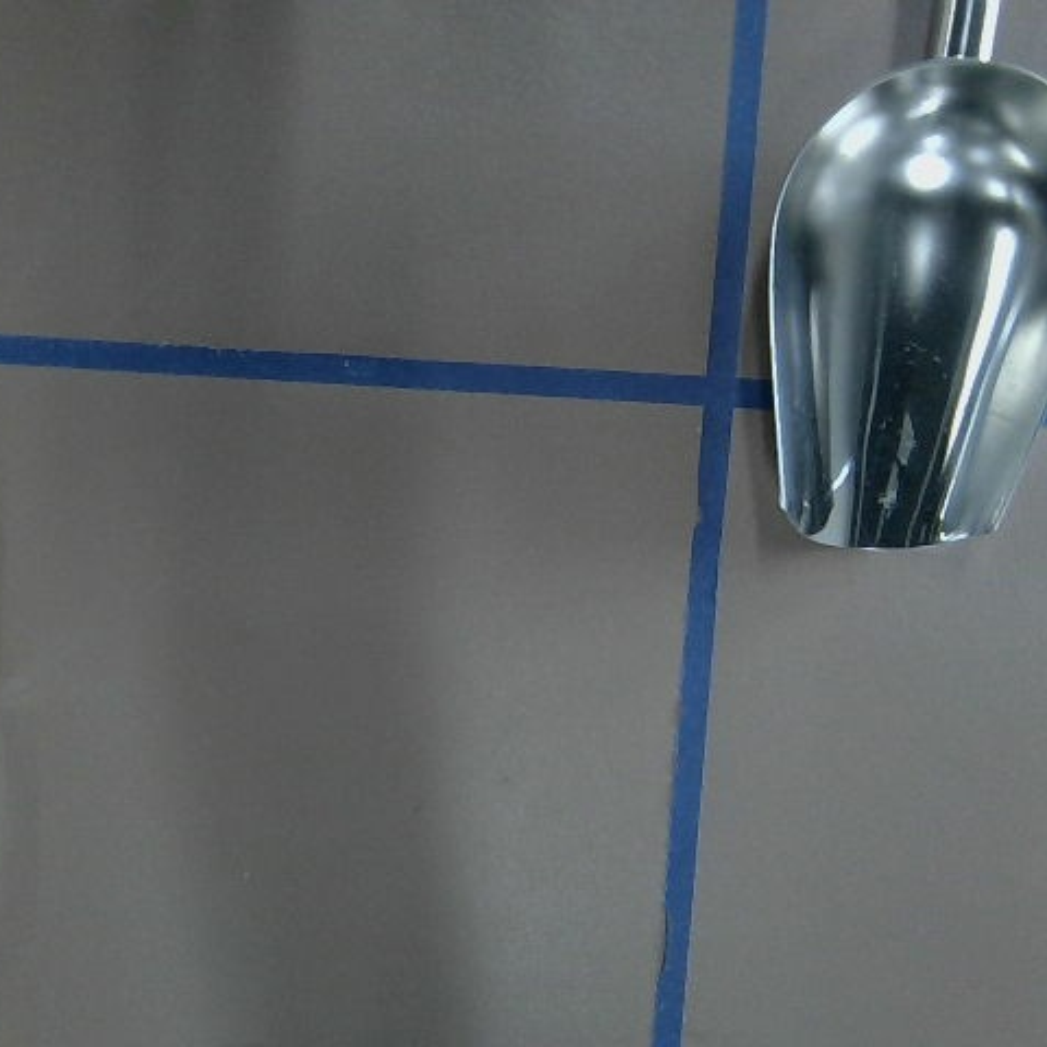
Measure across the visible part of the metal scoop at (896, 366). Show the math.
Actual span ≈ 14.9 cm
Endpoints: (841, 543), (991, 62)
Span in pixels = √((991 - 841)² + (543 - 62)²) = 504 px
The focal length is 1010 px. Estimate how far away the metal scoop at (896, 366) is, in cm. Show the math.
Depth = focal length × actual span / span in pixels = 1010 × 14.9 / 504 = 29.9 cm
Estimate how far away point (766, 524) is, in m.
0.34
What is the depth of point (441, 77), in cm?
33.5
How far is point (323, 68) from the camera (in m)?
0.34
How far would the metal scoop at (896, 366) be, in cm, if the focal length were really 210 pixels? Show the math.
Depth = focal length × actual span / span in pixels = 210 × 14.9 / 504 = 6.2 cm
